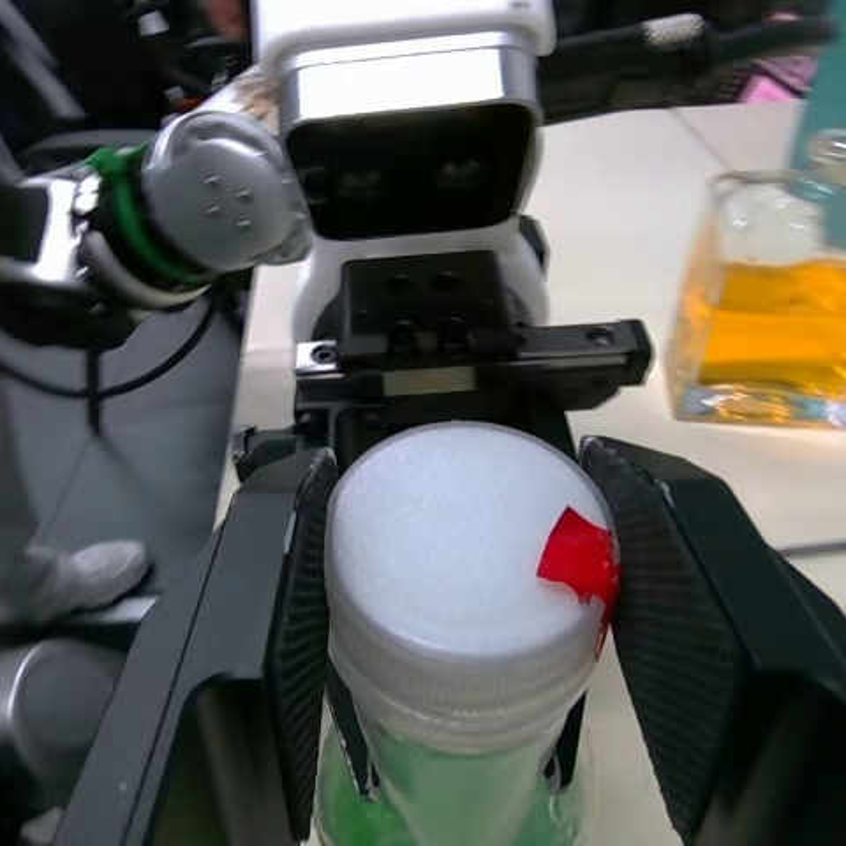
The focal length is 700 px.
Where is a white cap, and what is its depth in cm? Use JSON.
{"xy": [462, 651], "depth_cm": 7.6}
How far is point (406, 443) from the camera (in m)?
0.098
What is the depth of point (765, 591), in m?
0.062
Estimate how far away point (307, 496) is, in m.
0.084
